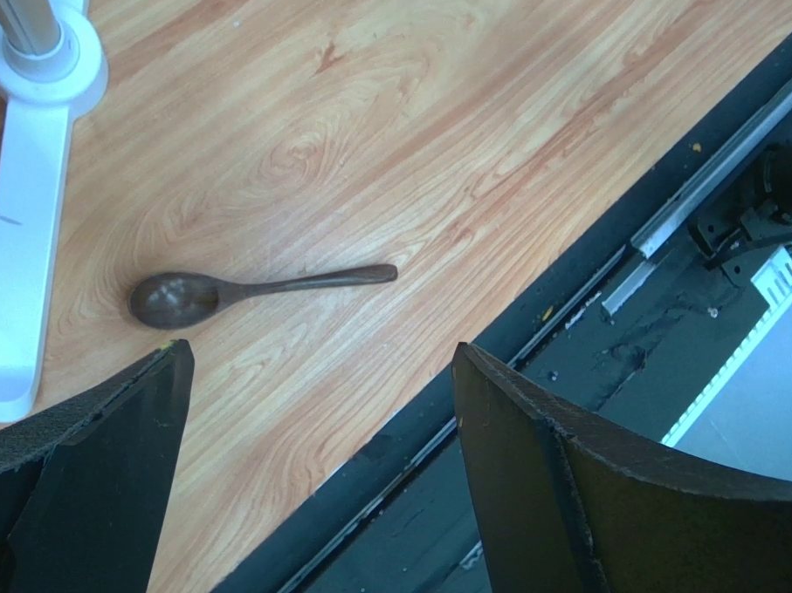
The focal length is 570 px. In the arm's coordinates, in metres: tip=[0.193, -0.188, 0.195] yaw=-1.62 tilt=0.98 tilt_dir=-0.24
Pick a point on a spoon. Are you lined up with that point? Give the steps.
Spoon: at (245, 289)
Where the gripper would land if lowered straight down: (232, 341)
Offset right in the picture ≈ 0.006 m
Offset up in the picture ≈ 0.030 m
Picture right, in the arm's axes = (cos(yaw), sin(yaw)) = (cos(-1.62), sin(-1.62)) = (-0.049, -0.999)
Picture up, in the arm's axes = (-sin(yaw), cos(yaw)) = (0.999, -0.049)
Move = offset right × picture right + offset up × picture up = 0.006 × (-0.049, -0.999) + 0.030 × (0.999, -0.049) = (0.030, -0.007) m
Target = tip + move = (0.193, -0.188) + (0.030, -0.007) = (0.223, -0.195) m
Distance to move = √(0.030² + (-0.007)²) = 0.031 m
Lined up (within 0.02 m)? 0.031 ≥ 0.02, so no
